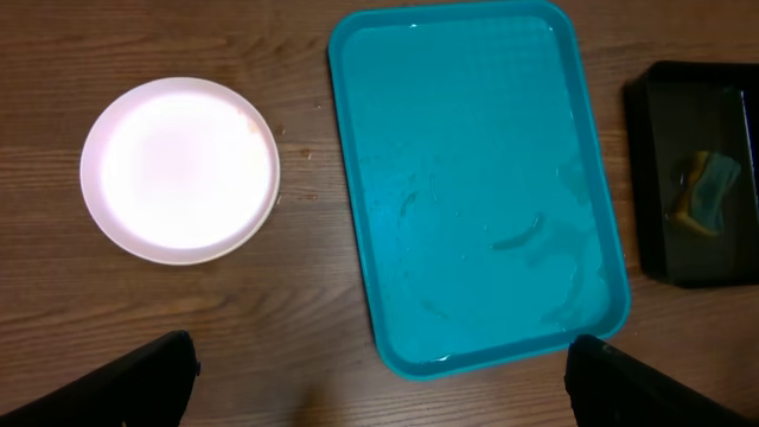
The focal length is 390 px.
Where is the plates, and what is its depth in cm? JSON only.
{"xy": [180, 170], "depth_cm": 39.4}
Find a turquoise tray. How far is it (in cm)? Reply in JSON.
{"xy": [474, 178], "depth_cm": 44.8}
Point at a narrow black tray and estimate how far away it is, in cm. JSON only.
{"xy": [700, 190], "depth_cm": 46.8}
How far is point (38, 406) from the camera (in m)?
0.059
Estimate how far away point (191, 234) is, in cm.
39.1
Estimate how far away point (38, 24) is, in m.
0.397
